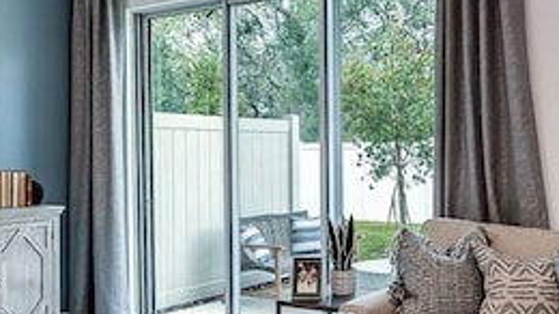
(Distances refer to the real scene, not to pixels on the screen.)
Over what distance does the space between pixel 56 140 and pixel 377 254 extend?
105 inches

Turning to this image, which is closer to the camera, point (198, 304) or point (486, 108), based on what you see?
point (486, 108)

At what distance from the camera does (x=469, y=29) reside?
345 centimetres

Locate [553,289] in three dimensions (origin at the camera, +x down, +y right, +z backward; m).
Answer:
(0.54, 1.10, -2.75)

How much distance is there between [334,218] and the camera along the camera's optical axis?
14.1 feet

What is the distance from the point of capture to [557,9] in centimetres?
327

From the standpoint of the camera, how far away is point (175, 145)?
17.5 feet

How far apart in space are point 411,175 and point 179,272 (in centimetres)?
211

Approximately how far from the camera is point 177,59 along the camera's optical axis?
5291mm

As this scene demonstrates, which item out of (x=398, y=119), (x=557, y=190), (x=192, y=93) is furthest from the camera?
(x=192, y=93)

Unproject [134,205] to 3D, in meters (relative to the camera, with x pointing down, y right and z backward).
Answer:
(0.35, -1.02, -5.45)

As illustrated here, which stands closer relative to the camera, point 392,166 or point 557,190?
point 557,190

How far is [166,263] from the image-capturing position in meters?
5.43

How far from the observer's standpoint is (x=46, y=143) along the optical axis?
5491 mm

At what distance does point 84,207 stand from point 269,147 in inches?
61.2

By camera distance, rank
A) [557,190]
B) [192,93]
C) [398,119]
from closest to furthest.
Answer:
[557,190] → [398,119] → [192,93]

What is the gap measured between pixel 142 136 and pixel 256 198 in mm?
1104

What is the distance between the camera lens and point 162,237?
543 centimetres

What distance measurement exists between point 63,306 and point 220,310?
1.21 m

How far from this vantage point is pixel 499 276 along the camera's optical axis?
286cm

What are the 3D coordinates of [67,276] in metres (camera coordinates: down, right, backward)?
(0.87, -1.50, -5.53)

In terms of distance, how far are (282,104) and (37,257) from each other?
71.9 inches

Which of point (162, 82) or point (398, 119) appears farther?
point (162, 82)
